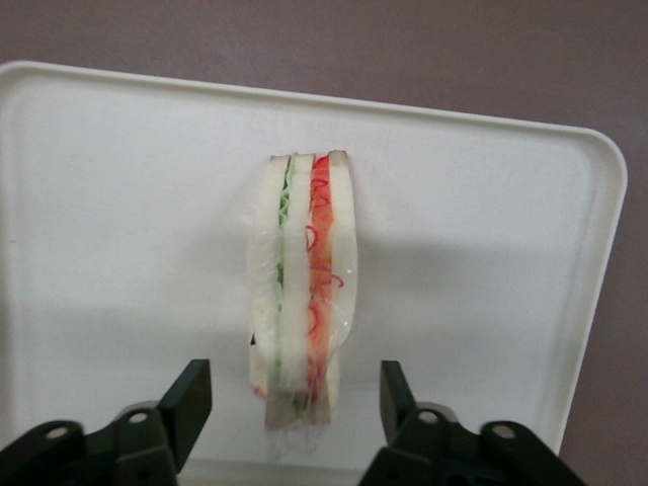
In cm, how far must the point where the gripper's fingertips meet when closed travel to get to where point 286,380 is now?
1.5

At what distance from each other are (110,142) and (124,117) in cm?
1.6

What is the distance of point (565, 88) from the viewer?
0.761 feet

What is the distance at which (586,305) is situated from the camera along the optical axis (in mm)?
254

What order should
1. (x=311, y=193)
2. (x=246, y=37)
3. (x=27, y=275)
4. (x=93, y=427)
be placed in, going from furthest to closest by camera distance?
(x=93, y=427) → (x=27, y=275) → (x=246, y=37) → (x=311, y=193)

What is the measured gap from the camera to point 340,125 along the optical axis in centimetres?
23.2

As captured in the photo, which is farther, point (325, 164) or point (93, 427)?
point (93, 427)

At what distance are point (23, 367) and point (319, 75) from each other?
26.4cm

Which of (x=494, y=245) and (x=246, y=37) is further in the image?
(x=494, y=245)

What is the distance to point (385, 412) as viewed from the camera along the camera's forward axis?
5.43 inches

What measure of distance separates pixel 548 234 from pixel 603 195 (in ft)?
0.13

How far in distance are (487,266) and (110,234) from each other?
23.7cm

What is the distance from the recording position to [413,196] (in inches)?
9.49

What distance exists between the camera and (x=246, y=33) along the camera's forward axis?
221 millimetres

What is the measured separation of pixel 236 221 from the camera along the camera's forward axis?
241mm

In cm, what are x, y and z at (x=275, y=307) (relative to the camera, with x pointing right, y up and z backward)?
(-2.3, -2.7, -17.8)

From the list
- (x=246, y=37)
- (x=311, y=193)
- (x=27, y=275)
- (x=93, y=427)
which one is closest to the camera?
(x=311, y=193)

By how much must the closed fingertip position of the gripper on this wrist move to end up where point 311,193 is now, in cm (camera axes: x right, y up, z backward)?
(0.5, 7.9, -2.8)

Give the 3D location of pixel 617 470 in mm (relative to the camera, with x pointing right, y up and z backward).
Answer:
(210, -161, -284)

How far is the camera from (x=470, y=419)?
0.893 feet

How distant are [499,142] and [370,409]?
0.19m

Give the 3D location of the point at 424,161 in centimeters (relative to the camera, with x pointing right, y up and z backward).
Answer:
(5.9, 5.2, -23.7)

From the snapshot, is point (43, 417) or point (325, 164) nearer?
point (325, 164)

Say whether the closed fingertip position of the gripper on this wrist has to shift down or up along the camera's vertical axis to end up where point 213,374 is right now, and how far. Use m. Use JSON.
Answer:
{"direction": "down", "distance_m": 0.031}

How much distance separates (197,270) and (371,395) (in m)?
0.14

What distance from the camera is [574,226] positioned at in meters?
0.25

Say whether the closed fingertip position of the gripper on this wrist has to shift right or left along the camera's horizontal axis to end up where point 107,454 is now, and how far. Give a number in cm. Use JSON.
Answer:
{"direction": "left", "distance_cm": 4.4}
